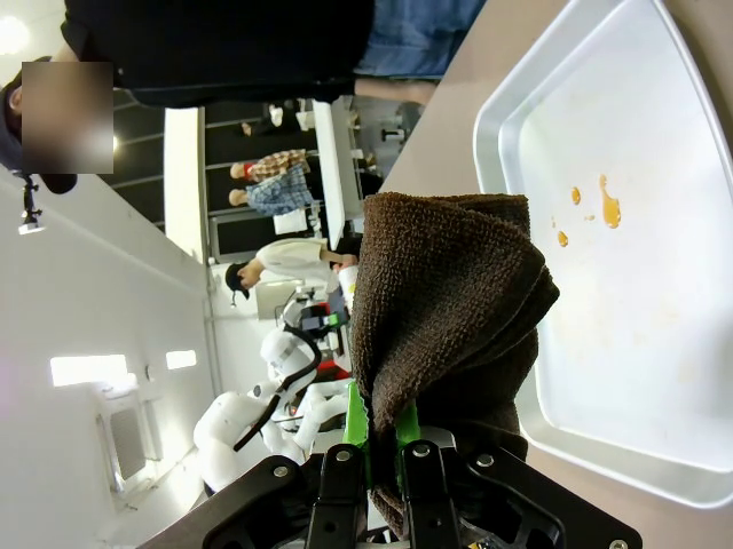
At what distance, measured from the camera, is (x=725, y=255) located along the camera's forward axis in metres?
0.181

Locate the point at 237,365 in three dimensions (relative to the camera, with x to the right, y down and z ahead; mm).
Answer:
(-1666, 1065, 5154)

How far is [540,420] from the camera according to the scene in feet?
1.290

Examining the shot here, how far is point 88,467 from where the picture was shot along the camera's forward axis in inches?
76.84

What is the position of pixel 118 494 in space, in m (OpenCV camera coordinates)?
(-1.644, 1.404, 2.172)

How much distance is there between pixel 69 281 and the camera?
2239mm

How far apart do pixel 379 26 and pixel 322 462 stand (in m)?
0.686

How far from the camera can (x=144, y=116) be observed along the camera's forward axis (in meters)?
5.015

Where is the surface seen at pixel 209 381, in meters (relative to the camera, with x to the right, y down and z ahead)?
(-2.021, 1.262, 5.002)

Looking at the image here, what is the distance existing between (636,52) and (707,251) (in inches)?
5.65

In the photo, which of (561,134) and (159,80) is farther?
(159,80)

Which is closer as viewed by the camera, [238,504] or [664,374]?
[238,504]

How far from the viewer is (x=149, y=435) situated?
9.650ft

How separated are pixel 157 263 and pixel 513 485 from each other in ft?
14.735

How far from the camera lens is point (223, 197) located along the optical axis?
524.6 centimetres

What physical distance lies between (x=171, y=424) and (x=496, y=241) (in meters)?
4.061

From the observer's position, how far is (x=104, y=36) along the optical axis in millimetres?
486

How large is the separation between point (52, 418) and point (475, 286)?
2505 millimetres

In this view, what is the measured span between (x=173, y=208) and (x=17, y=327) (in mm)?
3727

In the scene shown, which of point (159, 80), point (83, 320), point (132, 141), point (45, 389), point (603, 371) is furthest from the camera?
point (132, 141)

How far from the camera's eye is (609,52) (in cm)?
24.1

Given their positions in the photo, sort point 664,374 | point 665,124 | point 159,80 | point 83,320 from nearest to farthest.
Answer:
point 665,124 < point 664,374 < point 159,80 < point 83,320

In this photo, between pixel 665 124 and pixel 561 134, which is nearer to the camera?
pixel 665 124
